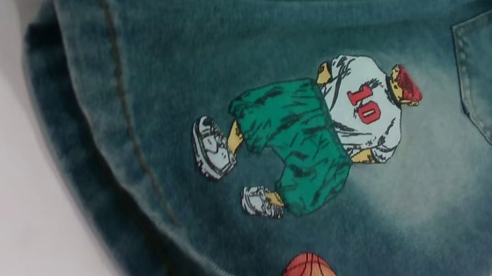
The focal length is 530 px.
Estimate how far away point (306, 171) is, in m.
0.237
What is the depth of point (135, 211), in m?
0.180
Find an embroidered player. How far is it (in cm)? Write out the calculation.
Location: (317, 129)
Edges: (283, 83), (342, 187)
Apparent size = √((342 − 283)² + (187 − 83)²) = 120 px
True size ≈ 5.6 cm
Distance = focal length × true size ÷ apparent size = 530 × 5.6 ÷ 120 = 24.7 cm
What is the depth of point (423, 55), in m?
0.335
